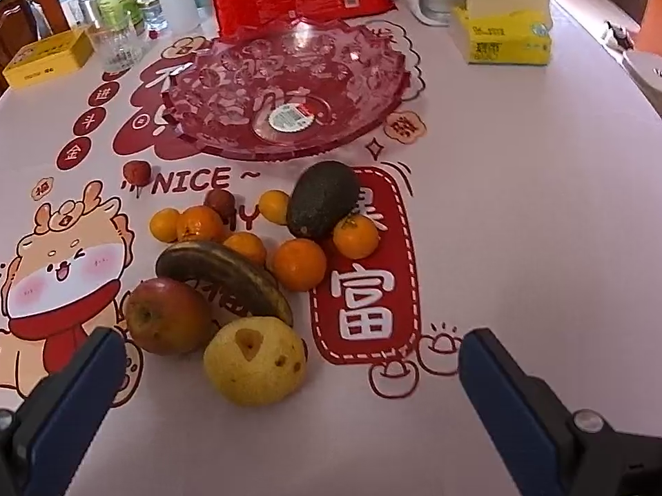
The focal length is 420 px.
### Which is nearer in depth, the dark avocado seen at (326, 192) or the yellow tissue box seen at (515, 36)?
The dark avocado is closer to the camera.

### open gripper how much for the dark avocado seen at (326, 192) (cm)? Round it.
5 centimeters

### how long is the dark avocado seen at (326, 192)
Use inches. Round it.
I'd put the dark avocado seen at (326, 192) at 3 inches.

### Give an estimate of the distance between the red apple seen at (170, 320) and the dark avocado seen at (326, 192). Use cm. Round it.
About 17 centimeters, straight-line.

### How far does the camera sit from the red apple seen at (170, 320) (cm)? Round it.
I'd say 31 centimeters.

